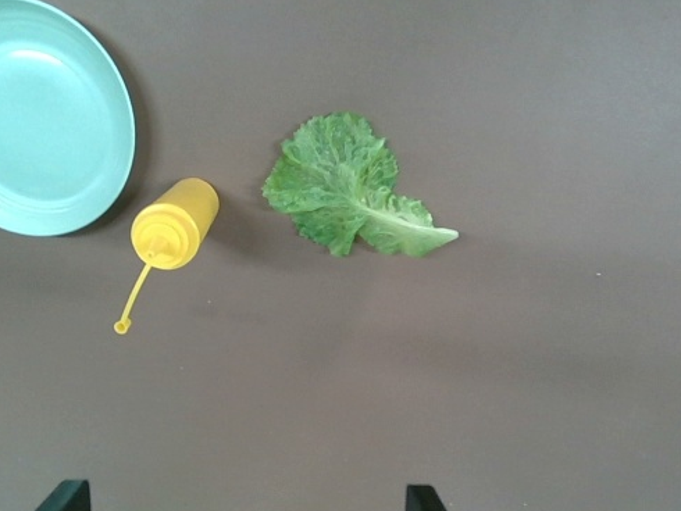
Q: What translation, sideways and vertical only, points the jaws at the yellow squeeze bottle in inches?
A: left: 2.7 / up: 3.3
Q: What translation, sideways and vertical only, points the jaws at the lettuce leaf in inches?
A: right: 2.1 / up: 5.1
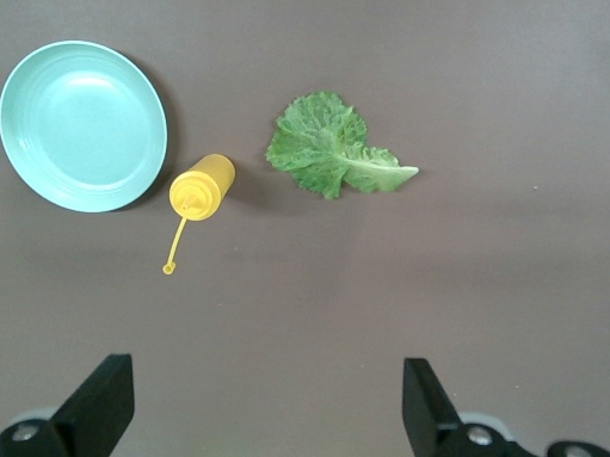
Q: What translation, sideways and vertical only, points the jaws at the green lettuce leaf in inches?
A: right: 1.3 / up: 3.0
Q: What translation, sideways and vertical only, points the jaws at the yellow squeeze bottle in inches?
A: left: 3.2 / up: 1.5
